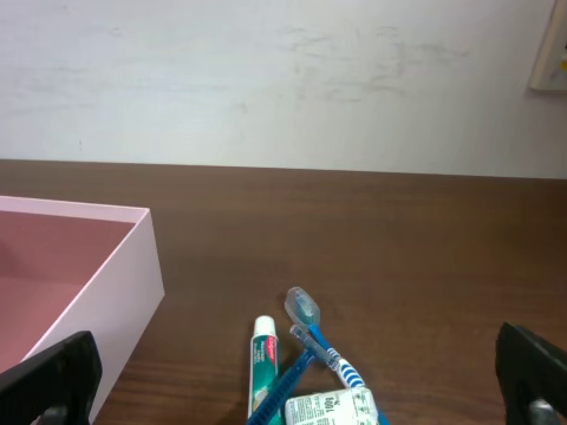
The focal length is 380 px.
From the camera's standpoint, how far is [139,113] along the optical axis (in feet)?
1.949

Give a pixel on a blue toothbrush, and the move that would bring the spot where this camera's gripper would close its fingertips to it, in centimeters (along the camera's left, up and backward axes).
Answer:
(314, 331), offset (-2.6, -6.1, -21.5)

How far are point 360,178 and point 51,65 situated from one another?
49.5 centimetres

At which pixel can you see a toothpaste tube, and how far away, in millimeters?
(266, 361), 269 millimeters

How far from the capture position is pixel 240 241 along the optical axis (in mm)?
440

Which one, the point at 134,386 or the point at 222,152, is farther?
the point at 222,152

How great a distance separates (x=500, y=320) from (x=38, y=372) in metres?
0.367

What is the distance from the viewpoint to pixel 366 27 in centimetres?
52.3

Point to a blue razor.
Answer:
[280,396]

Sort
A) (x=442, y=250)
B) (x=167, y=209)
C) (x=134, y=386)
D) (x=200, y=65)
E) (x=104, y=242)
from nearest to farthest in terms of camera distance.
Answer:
(x=134, y=386)
(x=104, y=242)
(x=442, y=250)
(x=167, y=209)
(x=200, y=65)

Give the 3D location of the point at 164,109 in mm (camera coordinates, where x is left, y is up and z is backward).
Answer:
(183, 160, -589)

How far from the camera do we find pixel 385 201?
0.541 meters

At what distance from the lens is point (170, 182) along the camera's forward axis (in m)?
0.572

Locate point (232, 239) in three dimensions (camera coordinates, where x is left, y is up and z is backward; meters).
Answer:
(0.060, -0.031, -0.445)

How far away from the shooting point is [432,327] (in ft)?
1.087

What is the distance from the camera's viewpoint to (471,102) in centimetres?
57.0

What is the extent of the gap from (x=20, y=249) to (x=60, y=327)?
18.7cm

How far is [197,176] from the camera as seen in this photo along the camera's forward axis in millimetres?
597

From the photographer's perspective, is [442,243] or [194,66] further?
[194,66]

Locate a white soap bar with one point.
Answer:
[328,410]

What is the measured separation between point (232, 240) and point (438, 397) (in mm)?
260
